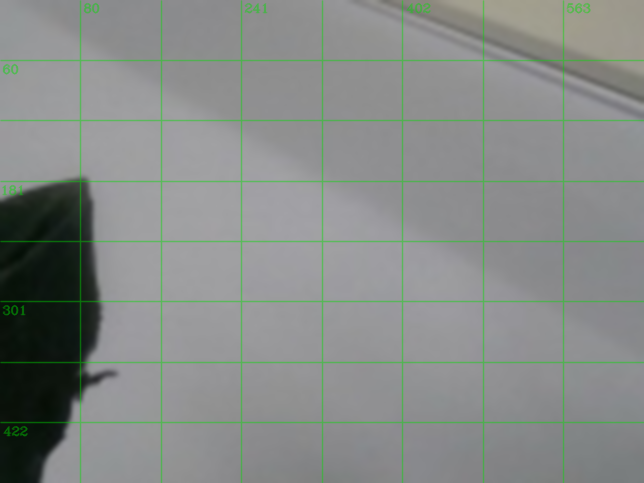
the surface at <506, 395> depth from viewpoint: 19 centimeters
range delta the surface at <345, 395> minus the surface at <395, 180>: -5 centimeters
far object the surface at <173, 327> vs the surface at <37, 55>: the surface at <37, 55>
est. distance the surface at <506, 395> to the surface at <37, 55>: 23 centimeters
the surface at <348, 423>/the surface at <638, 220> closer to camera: the surface at <348, 423>
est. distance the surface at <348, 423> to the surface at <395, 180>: 8 centimeters
